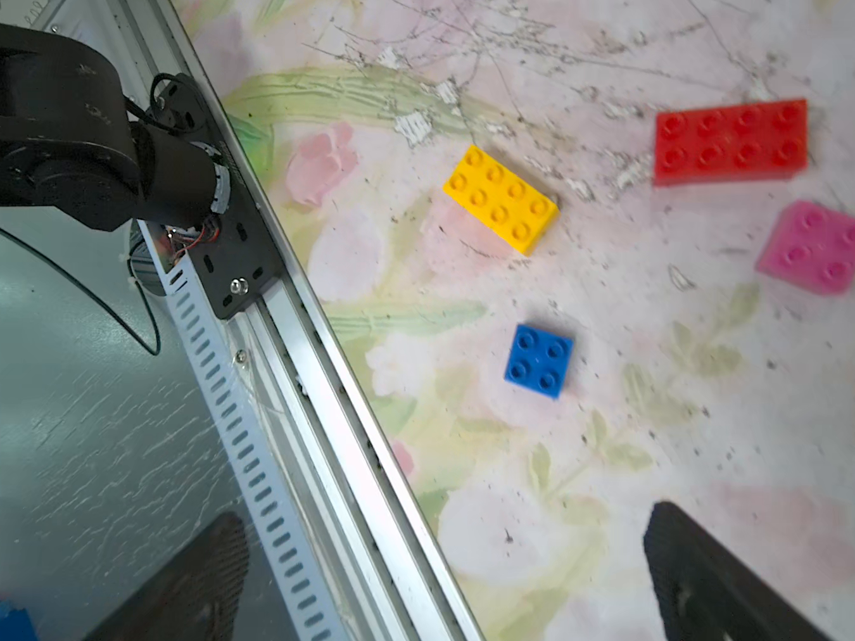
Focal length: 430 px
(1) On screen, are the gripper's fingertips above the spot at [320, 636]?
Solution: Yes
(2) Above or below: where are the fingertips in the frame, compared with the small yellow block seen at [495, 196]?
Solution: Below
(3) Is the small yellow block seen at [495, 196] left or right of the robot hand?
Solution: Right
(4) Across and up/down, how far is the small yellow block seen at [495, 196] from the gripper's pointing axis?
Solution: Right by 2.9 cm, then up by 2.2 cm
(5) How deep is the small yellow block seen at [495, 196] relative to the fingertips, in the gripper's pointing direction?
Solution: 18.3 cm
